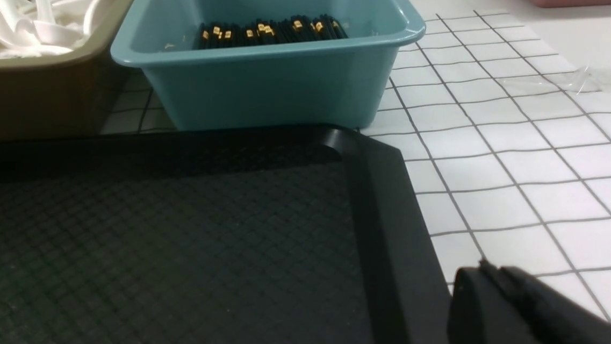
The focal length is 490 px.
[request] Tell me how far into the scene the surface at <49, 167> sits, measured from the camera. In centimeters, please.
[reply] 40
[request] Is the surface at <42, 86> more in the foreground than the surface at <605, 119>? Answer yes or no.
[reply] Yes.
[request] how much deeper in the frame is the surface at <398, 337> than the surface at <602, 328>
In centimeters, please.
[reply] 17
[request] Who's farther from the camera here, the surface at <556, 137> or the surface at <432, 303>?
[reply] surface at <556, 137>
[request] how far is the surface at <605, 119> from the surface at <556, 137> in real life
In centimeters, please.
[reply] 6
